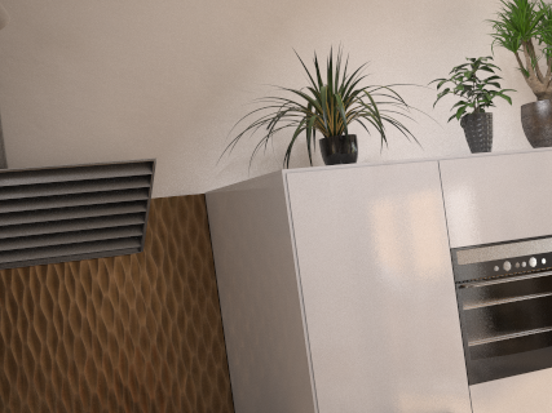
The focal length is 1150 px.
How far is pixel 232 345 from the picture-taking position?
5158 millimetres

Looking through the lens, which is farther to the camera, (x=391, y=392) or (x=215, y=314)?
(x=215, y=314)

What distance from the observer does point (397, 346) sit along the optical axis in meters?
4.71

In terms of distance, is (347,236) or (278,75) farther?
(278,75)

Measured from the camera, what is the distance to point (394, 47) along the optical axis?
5.82 m

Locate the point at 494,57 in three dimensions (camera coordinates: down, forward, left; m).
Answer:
(-0.80, 6.10, -1.17)

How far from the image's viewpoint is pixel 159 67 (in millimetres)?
5236

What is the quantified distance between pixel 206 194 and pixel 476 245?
1243mm

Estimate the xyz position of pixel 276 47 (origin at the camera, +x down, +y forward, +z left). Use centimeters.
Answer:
(-76, 551, 0)

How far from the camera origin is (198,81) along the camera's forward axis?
5311 millimetres

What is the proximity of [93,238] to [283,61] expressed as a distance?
1.31 meters

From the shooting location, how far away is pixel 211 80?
5340 millimetres

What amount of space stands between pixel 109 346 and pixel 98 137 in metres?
0.90

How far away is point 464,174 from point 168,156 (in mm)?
1322

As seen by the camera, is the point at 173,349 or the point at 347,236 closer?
the point at 347,236

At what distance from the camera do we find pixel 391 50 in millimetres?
5801

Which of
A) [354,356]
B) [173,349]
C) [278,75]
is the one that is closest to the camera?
[354,356]

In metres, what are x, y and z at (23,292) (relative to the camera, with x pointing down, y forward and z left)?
(0.36, 4.85, 1.04)

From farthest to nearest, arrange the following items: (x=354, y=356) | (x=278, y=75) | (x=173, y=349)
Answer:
1. (x=278, y=75)
2. (x=173, y=349)
3. (x=354, y=356)

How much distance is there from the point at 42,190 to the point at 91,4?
0.95 meters

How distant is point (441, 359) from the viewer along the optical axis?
480 centimetres

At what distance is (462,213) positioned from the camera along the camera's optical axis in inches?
194

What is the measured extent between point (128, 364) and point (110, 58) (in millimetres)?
1337
